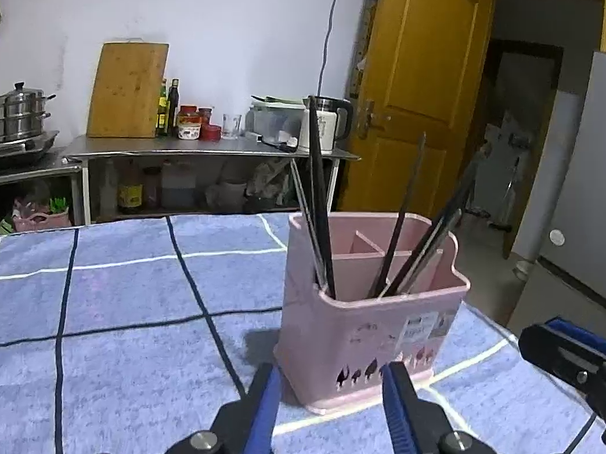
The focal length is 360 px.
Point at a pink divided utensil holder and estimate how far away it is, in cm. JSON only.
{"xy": [332, 349], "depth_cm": 26.0}
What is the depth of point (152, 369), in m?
0.29
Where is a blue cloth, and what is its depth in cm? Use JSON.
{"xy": [145, 378], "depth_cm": 27.7}
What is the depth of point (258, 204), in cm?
162.2
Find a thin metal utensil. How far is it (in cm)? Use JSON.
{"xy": [380, 286], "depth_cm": 29.8}
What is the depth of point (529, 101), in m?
2.77
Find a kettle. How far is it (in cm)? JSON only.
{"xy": [335, 113], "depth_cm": 133.0}
